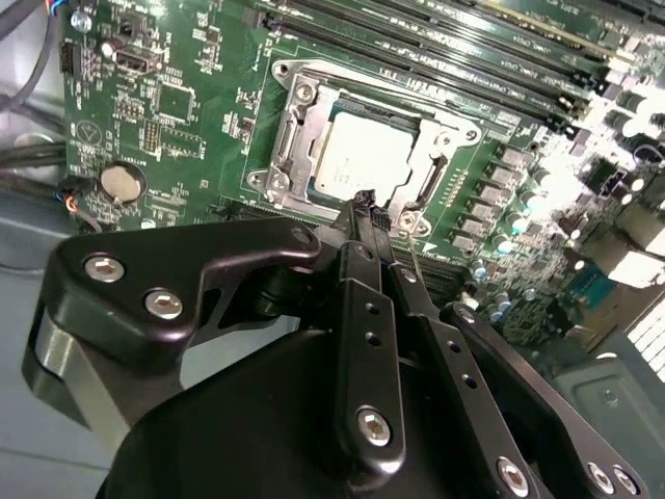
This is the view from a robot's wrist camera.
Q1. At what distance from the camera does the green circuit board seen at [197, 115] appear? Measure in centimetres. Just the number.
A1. 19.7

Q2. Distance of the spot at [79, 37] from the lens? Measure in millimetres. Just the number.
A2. 179

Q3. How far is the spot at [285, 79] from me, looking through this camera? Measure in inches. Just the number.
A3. 7.3

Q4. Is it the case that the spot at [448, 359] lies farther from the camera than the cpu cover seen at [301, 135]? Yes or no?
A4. No.

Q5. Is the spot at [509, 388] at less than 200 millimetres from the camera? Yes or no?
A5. Yes.

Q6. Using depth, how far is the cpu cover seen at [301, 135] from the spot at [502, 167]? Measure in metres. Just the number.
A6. 0.099

